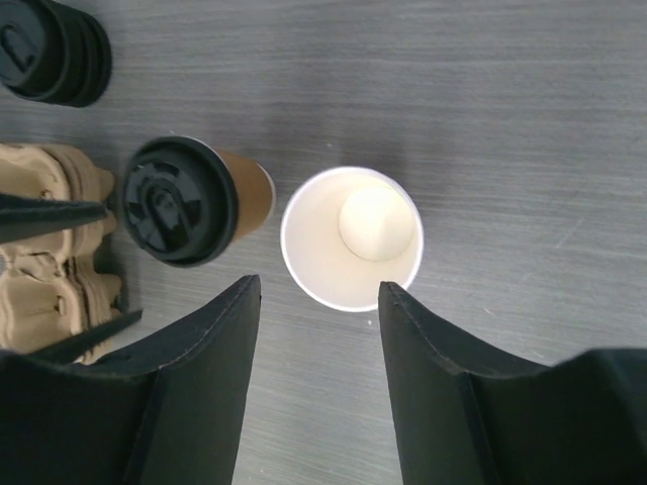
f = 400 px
Operator: Which one are the fingertips closer to: the cup located at (194,197) or the black lid located at (30,30)?
A. the cup
B. the black lid
Robot: A. the cup
